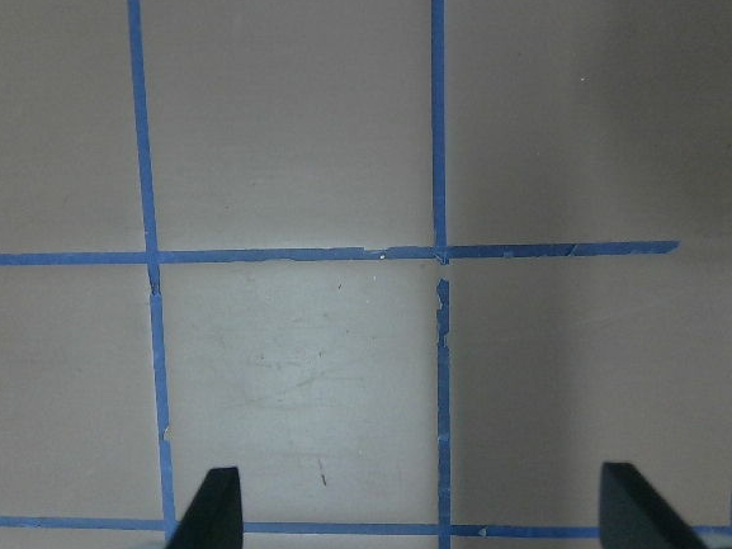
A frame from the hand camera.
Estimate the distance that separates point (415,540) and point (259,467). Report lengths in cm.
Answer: 14.8
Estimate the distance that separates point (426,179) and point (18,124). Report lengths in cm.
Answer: 33.8
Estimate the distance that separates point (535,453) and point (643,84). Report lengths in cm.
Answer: 30.5
